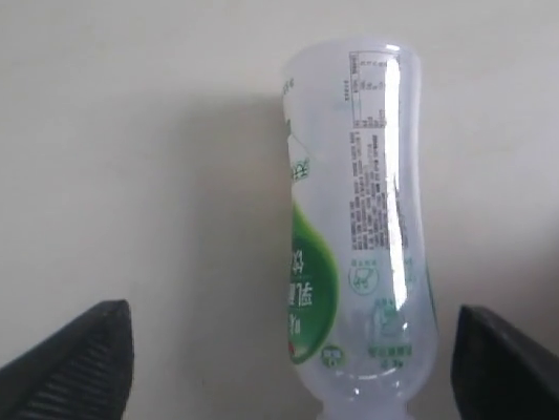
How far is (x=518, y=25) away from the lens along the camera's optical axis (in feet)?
0.93

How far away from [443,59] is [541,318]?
0.470 feet

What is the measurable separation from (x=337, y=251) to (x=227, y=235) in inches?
2.88

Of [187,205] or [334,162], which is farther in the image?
[187,205]

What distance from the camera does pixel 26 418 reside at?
0.08 meters

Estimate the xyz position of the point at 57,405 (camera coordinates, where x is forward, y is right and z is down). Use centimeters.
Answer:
(8.6, -3.6, 3.2)

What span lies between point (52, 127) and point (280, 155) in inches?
4.30

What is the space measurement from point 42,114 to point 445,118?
20.1 centimetres

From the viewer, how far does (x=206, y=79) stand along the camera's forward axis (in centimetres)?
26.2

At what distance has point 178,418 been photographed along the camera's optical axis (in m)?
0.24

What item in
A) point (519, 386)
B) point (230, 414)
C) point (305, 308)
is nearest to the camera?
point (519, 386)

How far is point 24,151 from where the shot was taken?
24.8cm

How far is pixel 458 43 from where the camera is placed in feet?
0.91

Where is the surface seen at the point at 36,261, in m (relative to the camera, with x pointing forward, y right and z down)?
(0.241, -0.111, 0.024)

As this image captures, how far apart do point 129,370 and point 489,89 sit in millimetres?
237

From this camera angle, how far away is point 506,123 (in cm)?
27.3

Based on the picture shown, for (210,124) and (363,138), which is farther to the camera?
(210,124)

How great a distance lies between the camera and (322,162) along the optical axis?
20.2 cm

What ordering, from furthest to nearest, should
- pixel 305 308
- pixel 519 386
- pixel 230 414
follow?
1. pixel 230 414
2. pixel 305 308
3. pixel 519 386

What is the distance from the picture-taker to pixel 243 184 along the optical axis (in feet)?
0.84

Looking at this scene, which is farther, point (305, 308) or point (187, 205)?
point (187, 205)

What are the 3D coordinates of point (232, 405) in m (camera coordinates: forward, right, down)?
(0.240, -0.021, 0.090)

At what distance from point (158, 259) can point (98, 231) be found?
0.102ft
